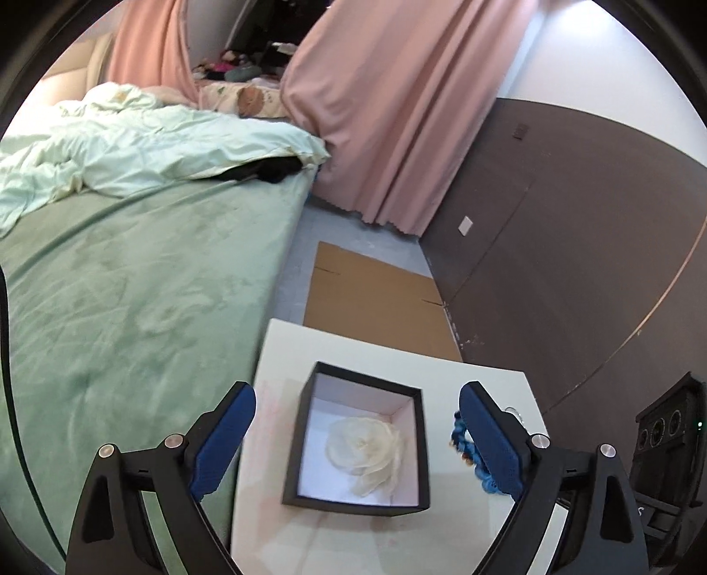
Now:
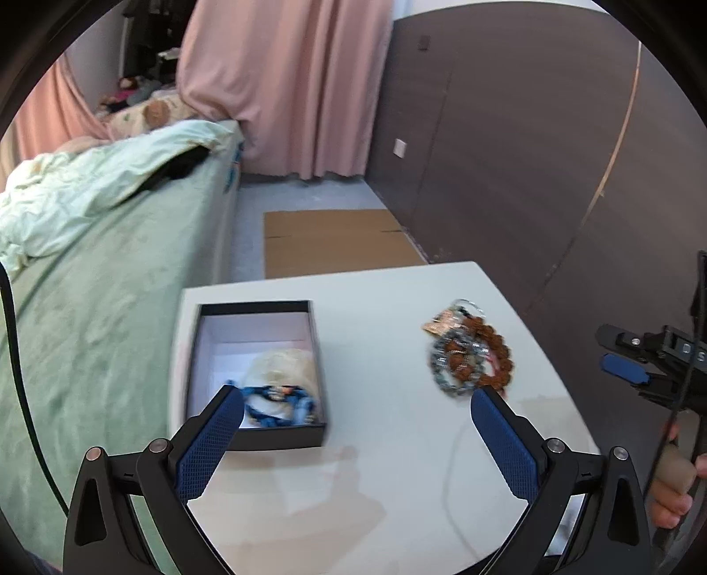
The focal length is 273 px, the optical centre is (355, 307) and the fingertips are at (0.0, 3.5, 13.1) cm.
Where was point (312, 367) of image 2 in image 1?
[405, 448]
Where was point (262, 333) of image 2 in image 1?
[359, 401]
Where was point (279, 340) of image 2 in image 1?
[367, 410]
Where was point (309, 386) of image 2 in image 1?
[397, 463]
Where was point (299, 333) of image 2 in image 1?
[389, 409]
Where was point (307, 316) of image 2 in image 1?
[413, 402]
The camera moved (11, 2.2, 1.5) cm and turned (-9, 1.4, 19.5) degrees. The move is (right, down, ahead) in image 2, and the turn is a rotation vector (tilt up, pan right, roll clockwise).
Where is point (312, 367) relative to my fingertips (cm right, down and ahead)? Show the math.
Match in image 1: (405, 448)
Lens distortion: too large to triangulate
Estimated depth: about 21.4 cm
Right of the camera = (x - centre x) * depth / focal length = (312 - 355) * 21.4 / 273 = -3.4 cm
Down from the camera = (y - centre y) * depth / focal length = (367 - 307) * 21.4 / 273 = 4.7 cm
From the fingertips = (right, down, depth) - fingertips = (-3.4, 4.7, 21.4) - (0.0, 3.5, 13.1) = (-3.4, 1.2, 8.3) cm
Would the fingertips close on that exact spot? no
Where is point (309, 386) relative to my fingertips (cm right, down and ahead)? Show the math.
Match in image 1: (397, 463)
Lens distortion: too large to triangulate
Estimated depth: about 20.9 cm
Right of the camera: about -3.7 cm
Down from the camera: about 6.3 cm
From the fingertips = (right, down, depth) - fingertips = (-3.7, 6.3, 20.9) - (0.0, 3.5, 13.1) = (-3.7, 2.8, 7.8) cm
Would the fingertips close on that exact spot? no
